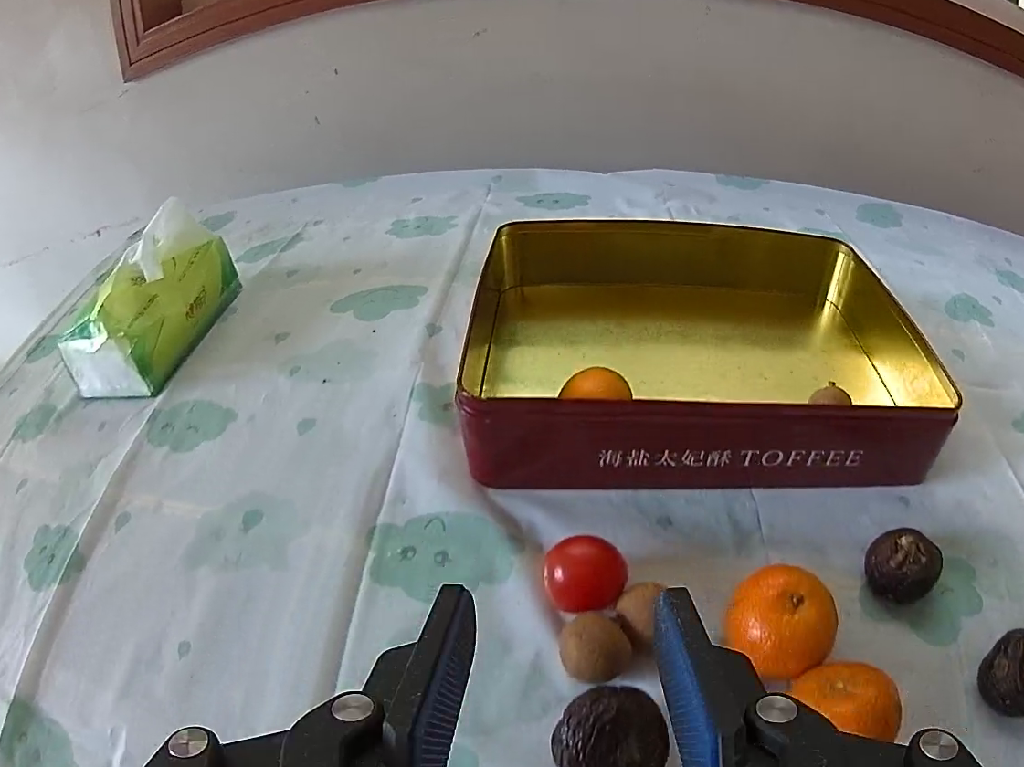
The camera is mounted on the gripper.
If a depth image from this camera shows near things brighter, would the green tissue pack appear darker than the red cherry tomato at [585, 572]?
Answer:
yes
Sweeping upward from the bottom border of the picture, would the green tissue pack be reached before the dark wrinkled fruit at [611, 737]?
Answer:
no
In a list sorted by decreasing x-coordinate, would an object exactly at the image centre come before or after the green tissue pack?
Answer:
before
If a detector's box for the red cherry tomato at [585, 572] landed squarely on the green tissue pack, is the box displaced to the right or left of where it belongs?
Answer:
left
